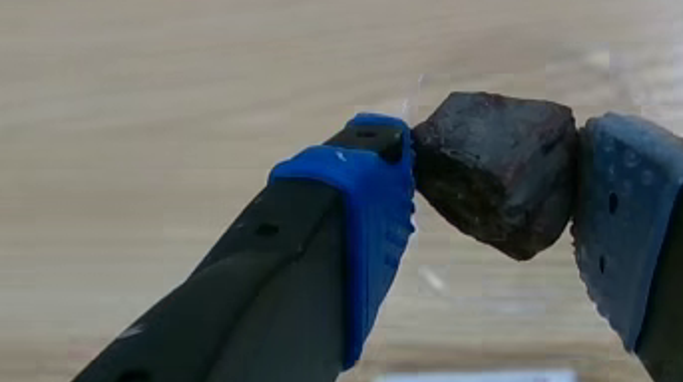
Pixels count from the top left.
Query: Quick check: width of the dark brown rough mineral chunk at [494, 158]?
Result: 2.8 cm or so.
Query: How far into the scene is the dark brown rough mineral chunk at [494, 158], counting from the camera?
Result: The camera is 13.1 cm from the dark brown rough mineral chunk at [494, 158].
